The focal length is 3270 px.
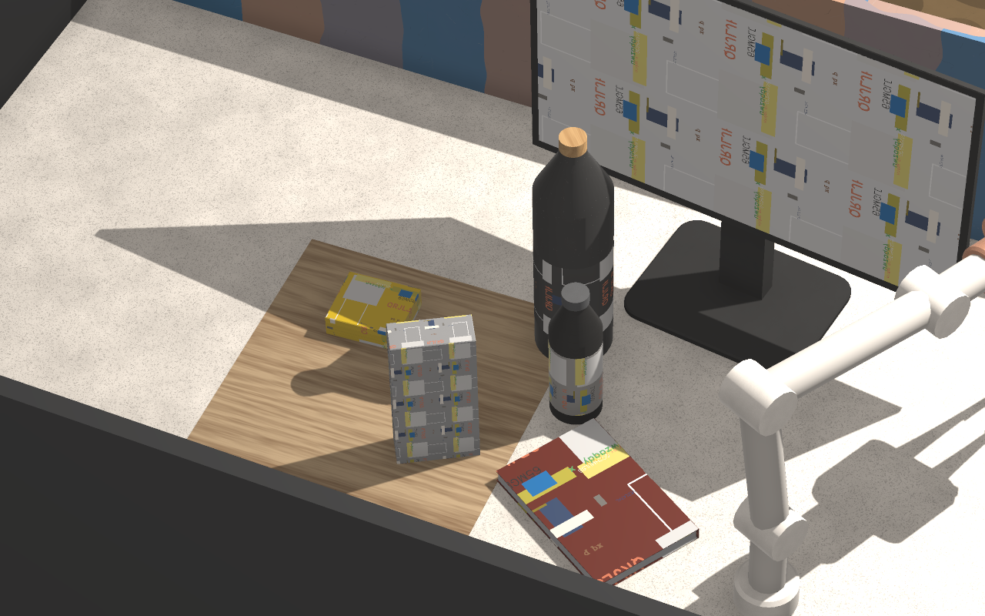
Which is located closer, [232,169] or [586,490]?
[586,490]

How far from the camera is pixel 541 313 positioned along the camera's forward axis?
3604 millimetres

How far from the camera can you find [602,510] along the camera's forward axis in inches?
136.93

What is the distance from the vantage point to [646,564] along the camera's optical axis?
11.303 ft

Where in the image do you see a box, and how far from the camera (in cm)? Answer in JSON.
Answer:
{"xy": [433, 388], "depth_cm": 346.4}

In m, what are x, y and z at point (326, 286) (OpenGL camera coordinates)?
(-0.189, 0.025, -3.730)

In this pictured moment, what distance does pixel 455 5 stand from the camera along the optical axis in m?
3.857

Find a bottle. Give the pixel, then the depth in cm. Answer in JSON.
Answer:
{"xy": [575, 358], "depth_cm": 350.2}

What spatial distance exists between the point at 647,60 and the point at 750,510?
526 millimetres

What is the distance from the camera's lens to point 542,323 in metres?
3.613

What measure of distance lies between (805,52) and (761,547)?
511 mm

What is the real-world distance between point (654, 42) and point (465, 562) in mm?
934

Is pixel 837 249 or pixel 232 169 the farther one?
pixel 232 169

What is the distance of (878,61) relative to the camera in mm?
3323

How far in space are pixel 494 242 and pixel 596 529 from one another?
17.83 inches

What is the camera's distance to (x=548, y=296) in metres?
3.573

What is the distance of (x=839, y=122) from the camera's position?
3.413m

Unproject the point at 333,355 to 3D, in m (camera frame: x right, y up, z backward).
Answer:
(-0.178, -0.053, -3.658)

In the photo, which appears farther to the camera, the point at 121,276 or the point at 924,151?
the point at 121,276
